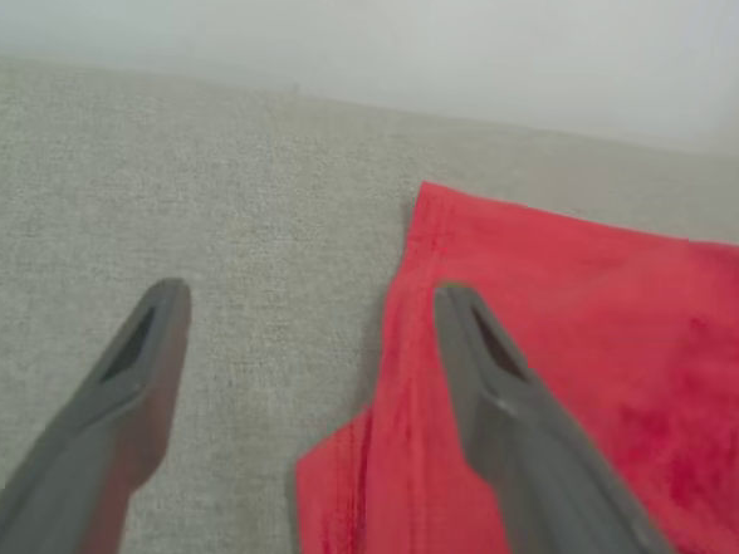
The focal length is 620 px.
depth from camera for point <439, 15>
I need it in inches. 20.0
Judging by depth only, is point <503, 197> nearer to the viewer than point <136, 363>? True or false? False.
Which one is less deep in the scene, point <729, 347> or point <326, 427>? point <326, 427>
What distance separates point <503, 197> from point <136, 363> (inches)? 11.2
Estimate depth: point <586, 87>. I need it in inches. 24.0
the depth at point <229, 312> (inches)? 8.4
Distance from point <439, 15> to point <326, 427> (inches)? 16.3
